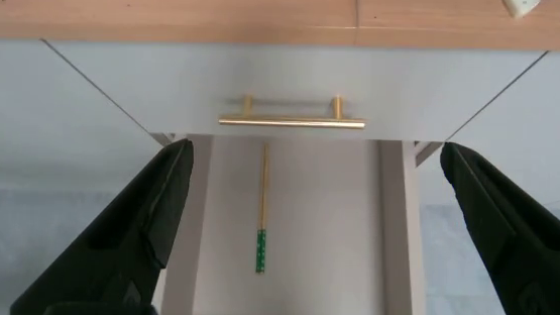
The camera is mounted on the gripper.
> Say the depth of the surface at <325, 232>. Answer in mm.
587 mm.
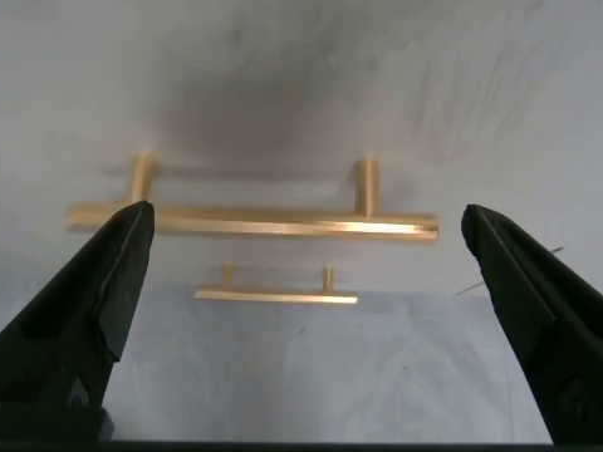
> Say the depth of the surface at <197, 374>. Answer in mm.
544 mm.
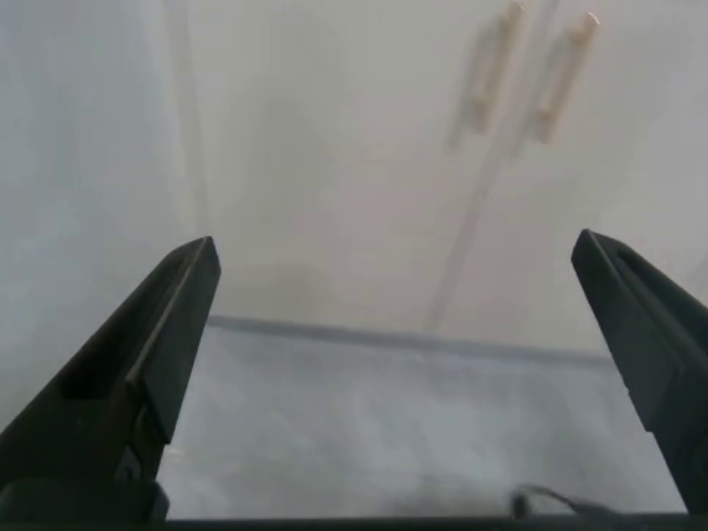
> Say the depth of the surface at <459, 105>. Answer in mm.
591 mm.
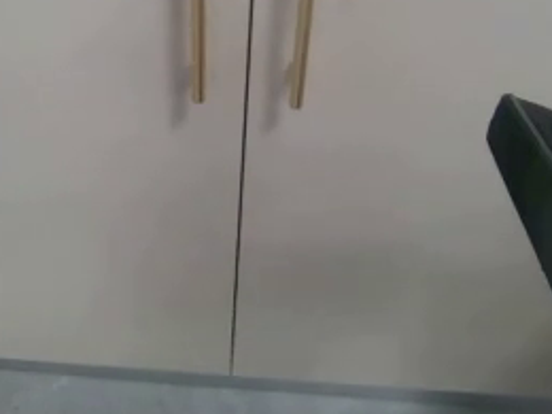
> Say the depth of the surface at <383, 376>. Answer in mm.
898 mm.
